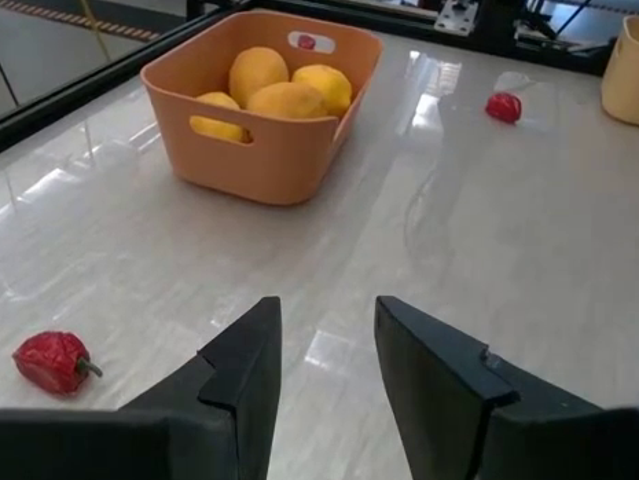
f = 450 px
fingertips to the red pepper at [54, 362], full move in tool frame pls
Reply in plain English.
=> The TCP reaches the red pepper at [54, 362] after a tool-frame translation of 12.4 cm to the left, 7.1 cm down and 8.6 cm forward.
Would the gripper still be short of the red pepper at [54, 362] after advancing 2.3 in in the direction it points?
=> Yes.
